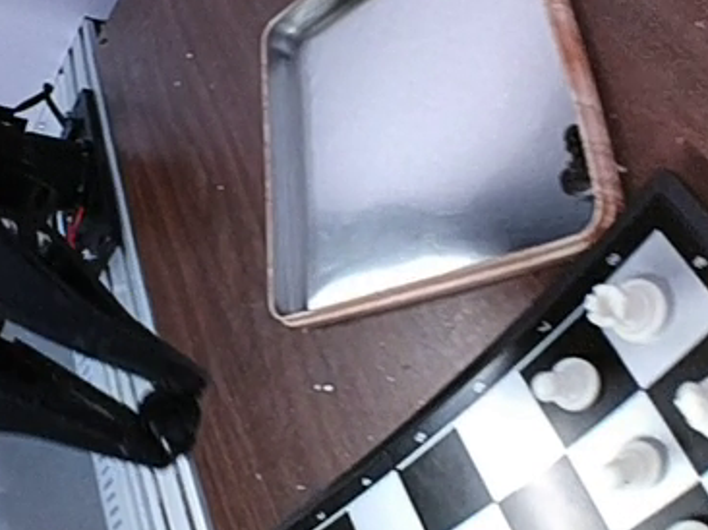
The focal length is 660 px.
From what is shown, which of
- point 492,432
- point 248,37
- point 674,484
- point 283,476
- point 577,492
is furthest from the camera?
point 248,37

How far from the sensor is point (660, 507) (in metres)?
0.167

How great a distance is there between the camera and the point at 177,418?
153mm

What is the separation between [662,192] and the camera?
0.180 meters

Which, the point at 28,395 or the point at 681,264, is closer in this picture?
the point at 28,395

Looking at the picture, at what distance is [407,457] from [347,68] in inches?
7.32

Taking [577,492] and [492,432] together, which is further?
[492,432]

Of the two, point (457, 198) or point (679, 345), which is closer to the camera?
point (679, 345)

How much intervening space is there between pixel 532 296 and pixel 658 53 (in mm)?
95

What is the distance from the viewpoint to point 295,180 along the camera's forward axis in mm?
326

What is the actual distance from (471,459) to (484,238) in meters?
0.081

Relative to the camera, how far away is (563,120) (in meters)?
0.224

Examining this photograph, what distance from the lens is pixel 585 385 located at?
0.187 m

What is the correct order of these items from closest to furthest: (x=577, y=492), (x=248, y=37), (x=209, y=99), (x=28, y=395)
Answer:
(x=28, y=395), (x=577, y=492), (x=248, y=37), (x=209, y=99)

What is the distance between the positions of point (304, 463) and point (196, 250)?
0.161m

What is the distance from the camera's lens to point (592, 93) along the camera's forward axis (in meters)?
0.212

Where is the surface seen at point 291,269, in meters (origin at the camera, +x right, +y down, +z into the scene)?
(-0.030, 0.002, 0.314)

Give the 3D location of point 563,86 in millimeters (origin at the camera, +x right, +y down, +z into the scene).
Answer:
(77, -63, 225)

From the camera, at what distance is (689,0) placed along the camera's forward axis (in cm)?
19.1

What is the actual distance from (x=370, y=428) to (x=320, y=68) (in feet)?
0.594

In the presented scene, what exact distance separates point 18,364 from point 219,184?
0.817 ft

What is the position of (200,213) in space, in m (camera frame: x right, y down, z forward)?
(-0.095, -0.032, 0.400)

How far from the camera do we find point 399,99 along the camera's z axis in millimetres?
287
